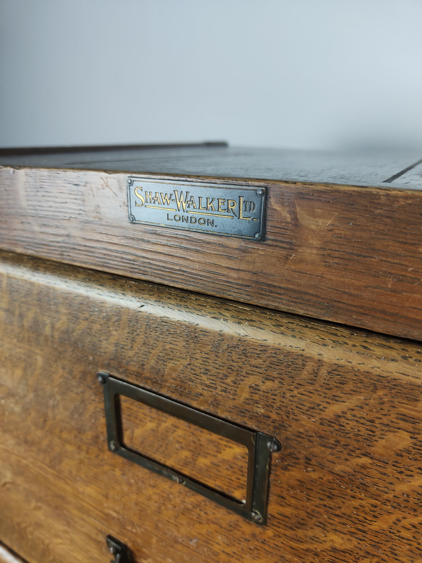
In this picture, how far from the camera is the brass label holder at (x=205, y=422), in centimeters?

28.4

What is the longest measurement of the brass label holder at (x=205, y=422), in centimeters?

9.5

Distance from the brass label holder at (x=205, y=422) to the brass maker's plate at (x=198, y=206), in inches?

4.0

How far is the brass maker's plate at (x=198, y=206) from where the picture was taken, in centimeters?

26.1

